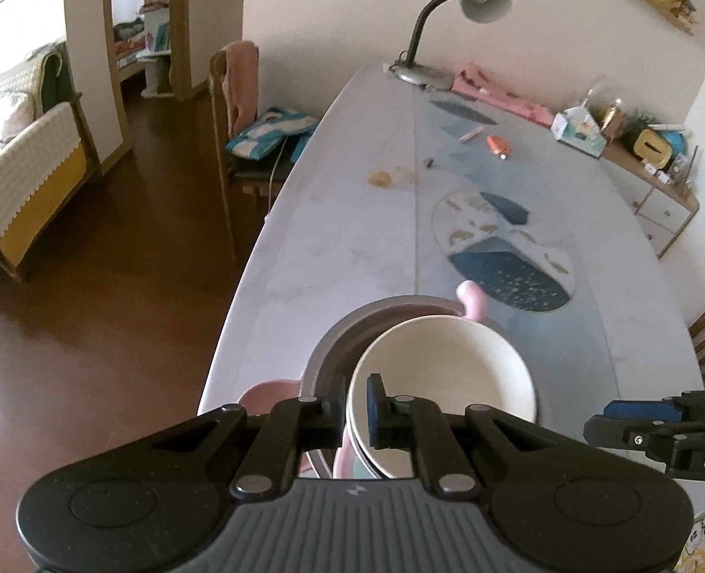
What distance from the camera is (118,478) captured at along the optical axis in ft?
0.17

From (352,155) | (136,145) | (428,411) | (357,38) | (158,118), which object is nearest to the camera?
(428,411)

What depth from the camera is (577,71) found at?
0.91 meters

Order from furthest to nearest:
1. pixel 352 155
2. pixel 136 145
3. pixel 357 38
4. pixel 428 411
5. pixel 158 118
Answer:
pixel 158 118 → pixel 136 145 → pixel 357 38 → pixel 352 155 → pixel 428 411

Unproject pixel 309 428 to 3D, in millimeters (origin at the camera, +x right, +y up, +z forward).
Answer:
(-12, -40, 91)

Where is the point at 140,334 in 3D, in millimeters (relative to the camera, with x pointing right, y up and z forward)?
(-768, -166, 1073)

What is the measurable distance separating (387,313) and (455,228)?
0.893 ft

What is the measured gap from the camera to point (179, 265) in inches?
50.76

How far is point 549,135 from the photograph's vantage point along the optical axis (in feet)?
2.80

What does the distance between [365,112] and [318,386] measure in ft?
2.14

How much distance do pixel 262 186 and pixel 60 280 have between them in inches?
41.82

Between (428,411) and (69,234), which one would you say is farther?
(69,234)

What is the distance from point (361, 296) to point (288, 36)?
1.16 metres

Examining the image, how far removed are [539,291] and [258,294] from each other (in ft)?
1.20

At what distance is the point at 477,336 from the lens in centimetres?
20.7

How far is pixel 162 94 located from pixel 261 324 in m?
3.13

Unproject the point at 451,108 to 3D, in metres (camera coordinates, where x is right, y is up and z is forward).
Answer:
(0.260, 0.475, 0.806)

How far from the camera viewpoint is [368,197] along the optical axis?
49.2 centimetres

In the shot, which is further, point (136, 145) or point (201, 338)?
point (136, 145)

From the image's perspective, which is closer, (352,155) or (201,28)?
(352,155)

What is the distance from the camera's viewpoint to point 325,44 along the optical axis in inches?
40.75

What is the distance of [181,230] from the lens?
55.40 inches

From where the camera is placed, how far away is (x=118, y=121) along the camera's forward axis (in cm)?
161.3
